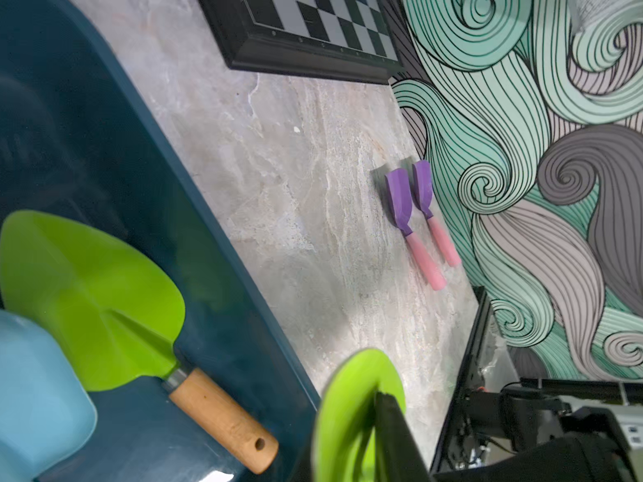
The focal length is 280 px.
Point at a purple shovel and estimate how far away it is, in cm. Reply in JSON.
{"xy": [396, 177], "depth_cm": 43.9}
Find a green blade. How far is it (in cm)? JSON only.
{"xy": [78, 281], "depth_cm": 15.5}
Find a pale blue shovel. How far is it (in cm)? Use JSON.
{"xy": [31, 411], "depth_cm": 13.3}
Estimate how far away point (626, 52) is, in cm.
42.9
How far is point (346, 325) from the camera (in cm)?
31.6
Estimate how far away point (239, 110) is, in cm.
27.3
